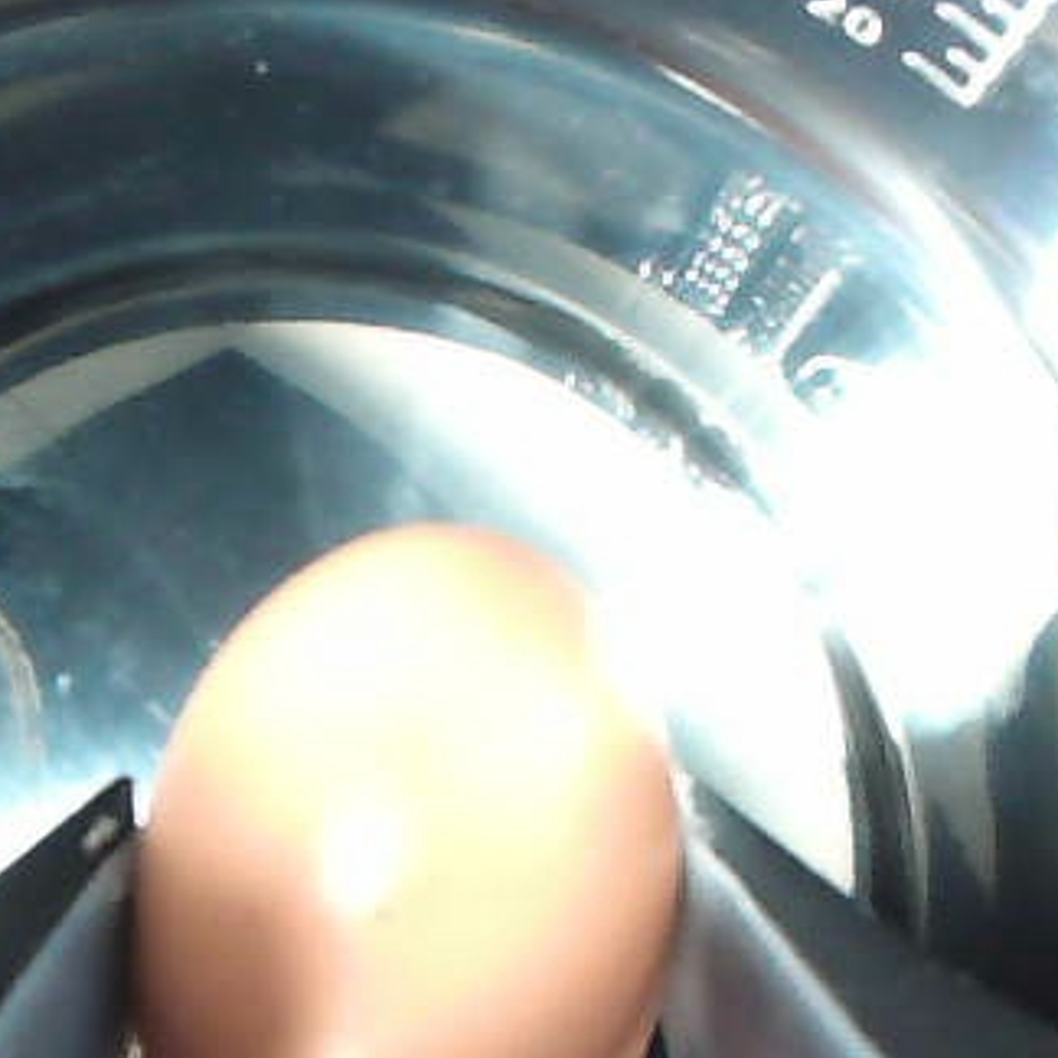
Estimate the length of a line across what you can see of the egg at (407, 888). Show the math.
Physical span ~ 3.9 cm
Opposite edges: (138, 888), (677, 888)
Span in pixels = 677 - 138 = 539 px
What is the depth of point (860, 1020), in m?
0.089
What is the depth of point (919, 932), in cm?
15.3
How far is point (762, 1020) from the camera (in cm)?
10.0
